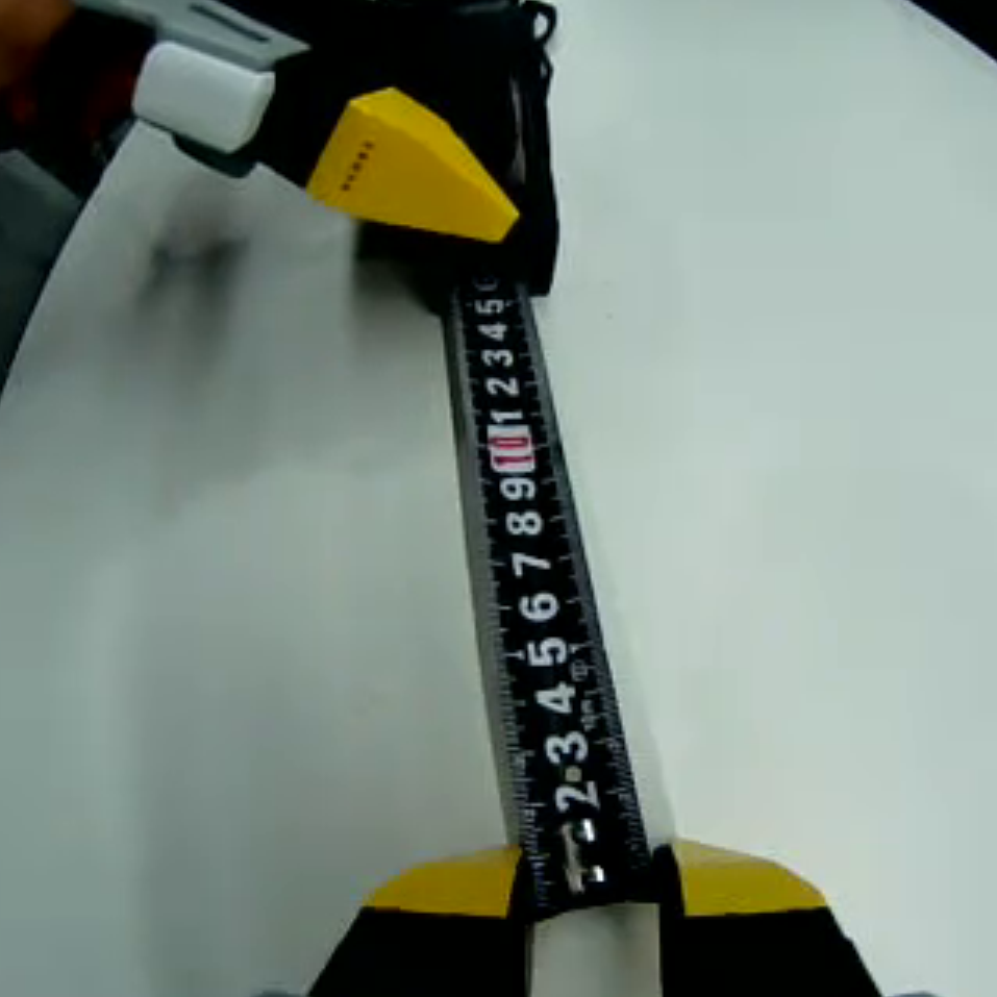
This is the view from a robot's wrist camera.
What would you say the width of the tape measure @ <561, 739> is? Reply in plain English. The tape measure @ <561, 739> is approximately 0.024 m in width.
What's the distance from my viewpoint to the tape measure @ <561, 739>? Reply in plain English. The tape measure @ <561, 739> is at a depth of 0.119 m.
